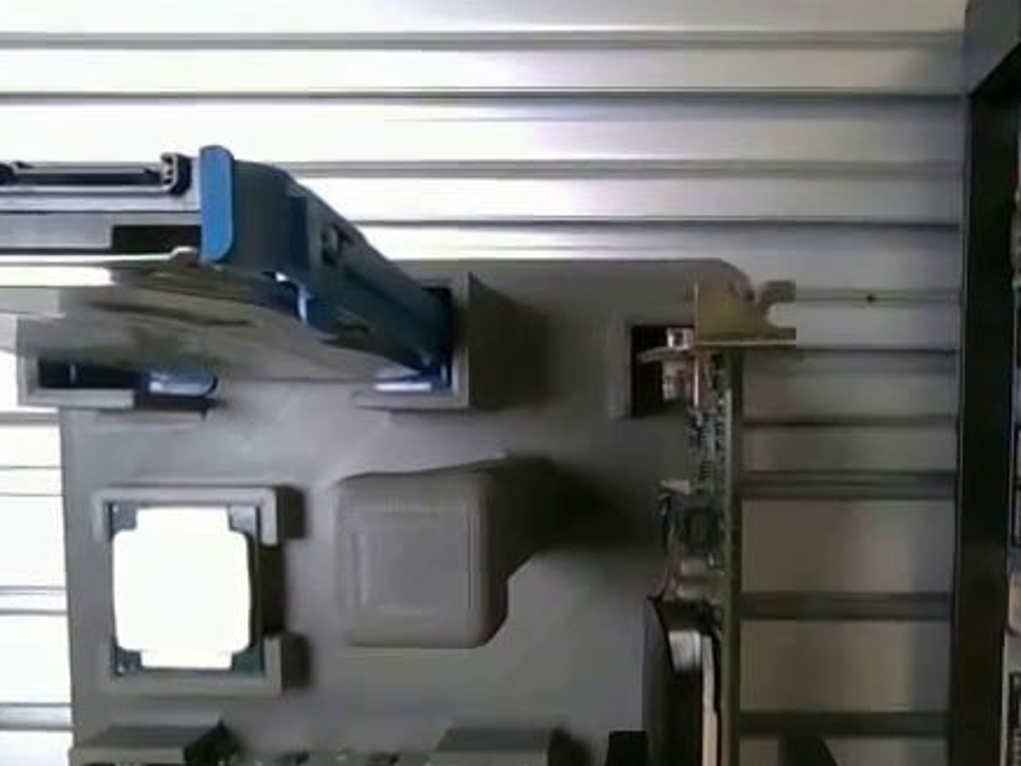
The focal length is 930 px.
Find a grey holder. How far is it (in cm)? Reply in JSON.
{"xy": [425, 554], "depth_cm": 15.2}
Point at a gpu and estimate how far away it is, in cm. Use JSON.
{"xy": [699, 549], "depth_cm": 22.4}
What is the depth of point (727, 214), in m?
0.29
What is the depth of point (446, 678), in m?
0.30
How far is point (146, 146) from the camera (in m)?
0.29
